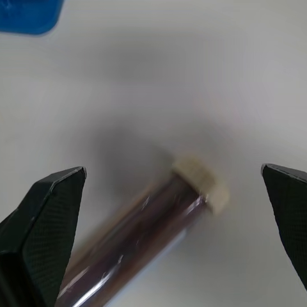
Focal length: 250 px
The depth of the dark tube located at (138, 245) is 4.8 in.
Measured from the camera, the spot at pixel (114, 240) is 4.9 in away.
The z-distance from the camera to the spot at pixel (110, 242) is 4.9 in.
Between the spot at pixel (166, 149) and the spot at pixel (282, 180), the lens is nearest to the spot at pixel (282, 180).
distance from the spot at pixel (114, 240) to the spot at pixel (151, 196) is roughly 1.1 in
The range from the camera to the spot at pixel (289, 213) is 3.2 in.
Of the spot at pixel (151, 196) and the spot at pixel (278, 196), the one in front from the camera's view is the spot at pixel (278, 196).
